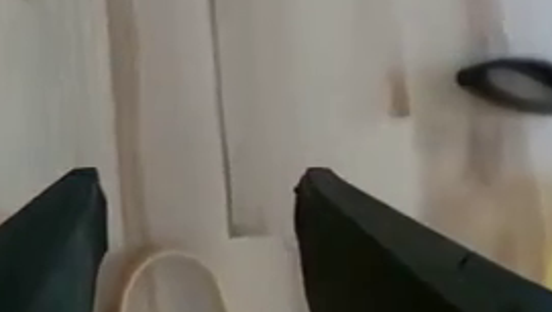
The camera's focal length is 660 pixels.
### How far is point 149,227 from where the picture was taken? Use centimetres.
Around 26.9 centimetres

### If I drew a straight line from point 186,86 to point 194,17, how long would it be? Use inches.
Around 1.2 inches

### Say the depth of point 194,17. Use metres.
Around 0.275 metres

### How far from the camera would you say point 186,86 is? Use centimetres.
Around 27.4 centimetres

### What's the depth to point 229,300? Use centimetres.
Around 28.1 centimetres

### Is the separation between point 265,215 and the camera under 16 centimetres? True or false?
False

